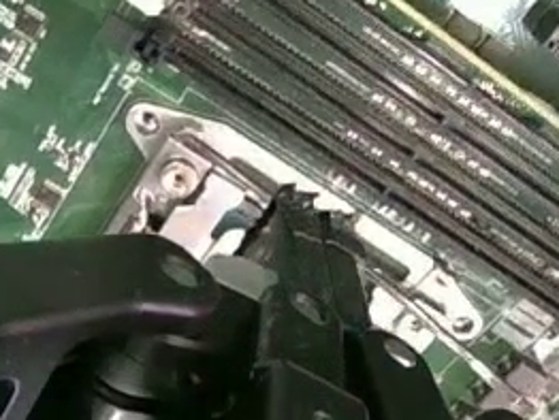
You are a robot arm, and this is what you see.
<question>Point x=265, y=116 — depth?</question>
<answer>19.1 cm.</answer>
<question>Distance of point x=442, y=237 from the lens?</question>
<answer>20.5 cm.</answer>
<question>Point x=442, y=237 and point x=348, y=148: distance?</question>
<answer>3.3 cm.</answer>
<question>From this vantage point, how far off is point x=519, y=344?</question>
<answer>21.9 cm.</answer>
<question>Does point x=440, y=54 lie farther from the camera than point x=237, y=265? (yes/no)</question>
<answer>Yes.</answer>
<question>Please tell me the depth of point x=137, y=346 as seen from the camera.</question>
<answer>10.4 cm.</answer>
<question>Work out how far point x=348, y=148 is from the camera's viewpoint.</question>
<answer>19.4 cm.</answer>
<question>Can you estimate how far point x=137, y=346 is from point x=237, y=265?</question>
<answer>3.1 cm.</answer>
